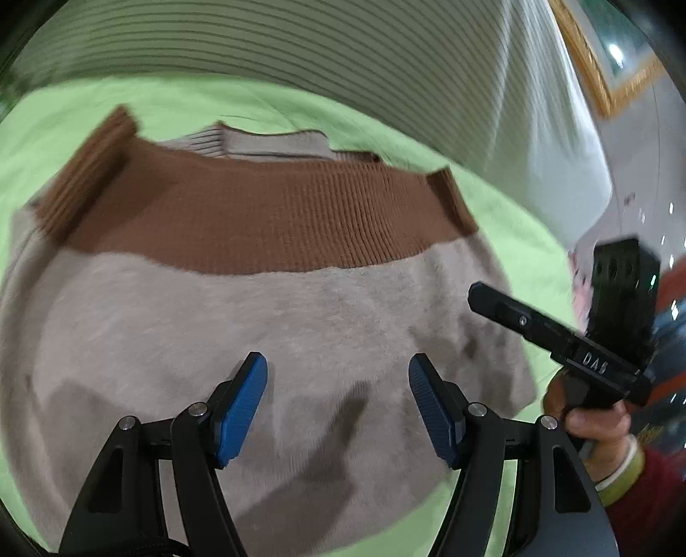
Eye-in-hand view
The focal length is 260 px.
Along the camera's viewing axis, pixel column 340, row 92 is 22.9 centimetres out.
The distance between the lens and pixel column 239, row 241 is 15.4 centimetres.
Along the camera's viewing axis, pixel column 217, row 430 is 6.6 centimetres out.
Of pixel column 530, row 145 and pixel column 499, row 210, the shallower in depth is pixel column 530, row 145.
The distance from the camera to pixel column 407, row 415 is 15.9 centimetres.
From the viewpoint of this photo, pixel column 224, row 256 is 14.7 centimetres away.
